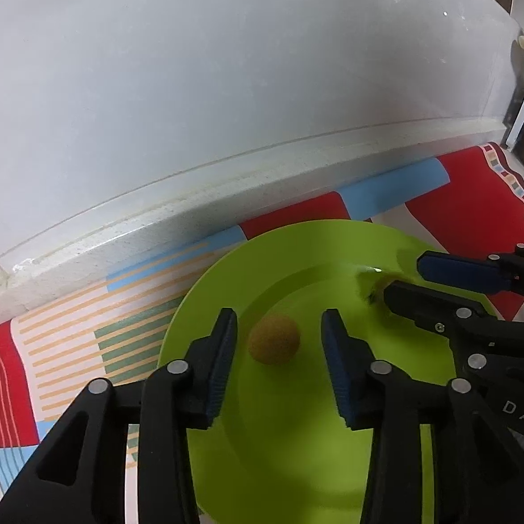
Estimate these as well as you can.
What's the actual width across the round tan fruit?
(a) 2.8 cm
(b) 5.0 cm

a

What's the length of the vector from the lime green plate at (282,457) to the round tan fruit at (274,339)?
(a) 6.6 cm
(b) 2.0 cm
(c) 3.7 cm

a

How far back from the lens is the lime green plate?
(a) 6.3 cm
(b) 11.1 cm

b

How far does the round tan fruit lie from the point of view of this shot?
(a) 29.7 cm
(b) 13.5 cm

b

